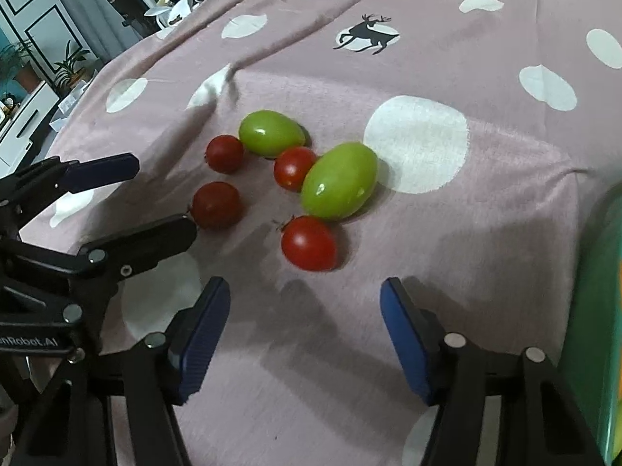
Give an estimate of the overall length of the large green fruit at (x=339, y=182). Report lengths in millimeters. 47
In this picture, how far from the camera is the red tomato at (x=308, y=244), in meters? 0.144
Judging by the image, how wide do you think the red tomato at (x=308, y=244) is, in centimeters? 2.8
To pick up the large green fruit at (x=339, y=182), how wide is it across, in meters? 0.034
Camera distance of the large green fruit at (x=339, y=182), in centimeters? 15.0
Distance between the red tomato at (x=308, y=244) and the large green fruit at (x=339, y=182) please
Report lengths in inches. 1.4
